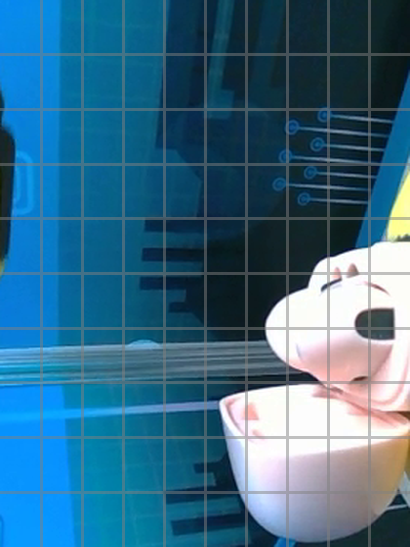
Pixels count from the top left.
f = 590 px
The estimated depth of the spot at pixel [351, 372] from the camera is seven centimetres.
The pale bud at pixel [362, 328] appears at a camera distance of six centimetres.
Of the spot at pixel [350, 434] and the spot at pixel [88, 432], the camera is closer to the spot at pixel [350, 434].
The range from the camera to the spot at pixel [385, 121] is seventy-six centimetres.
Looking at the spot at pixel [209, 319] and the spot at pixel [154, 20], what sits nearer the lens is the spot at pixel [154, 20].
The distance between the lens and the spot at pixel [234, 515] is sixty-five centimetres.
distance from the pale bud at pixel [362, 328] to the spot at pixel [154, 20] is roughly sixty-four centimetres
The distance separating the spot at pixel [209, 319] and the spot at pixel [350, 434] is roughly seventy-nine centimetres.
